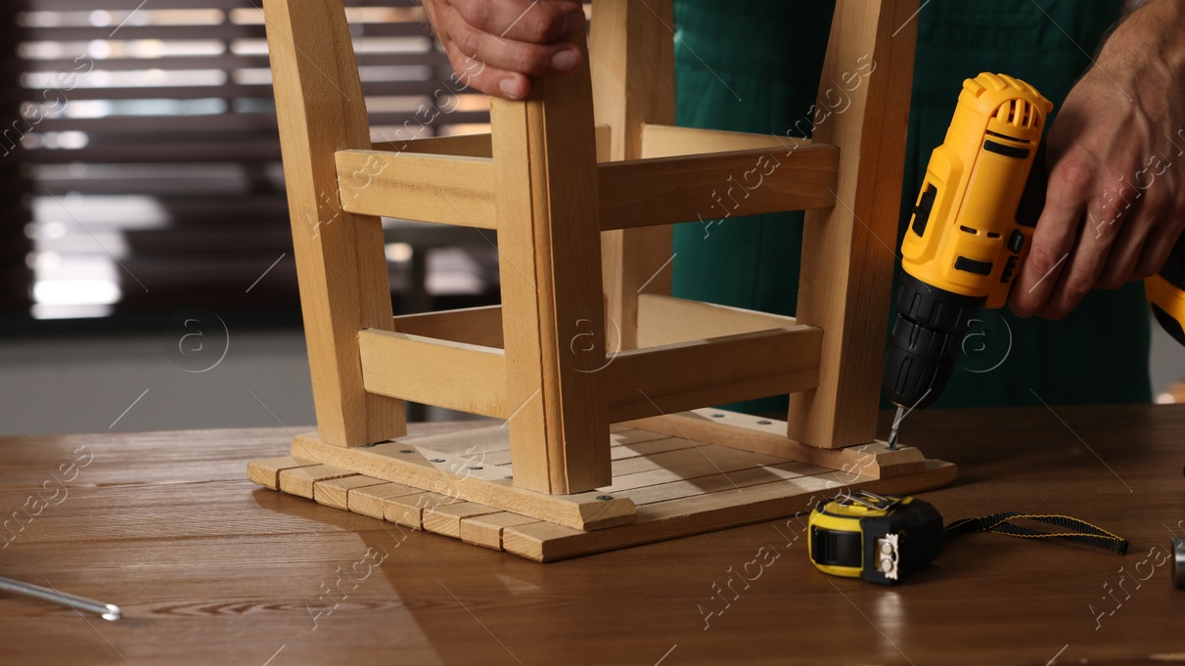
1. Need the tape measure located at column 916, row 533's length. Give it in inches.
5.8 in
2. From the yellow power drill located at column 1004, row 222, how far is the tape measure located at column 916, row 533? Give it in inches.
6.9 in
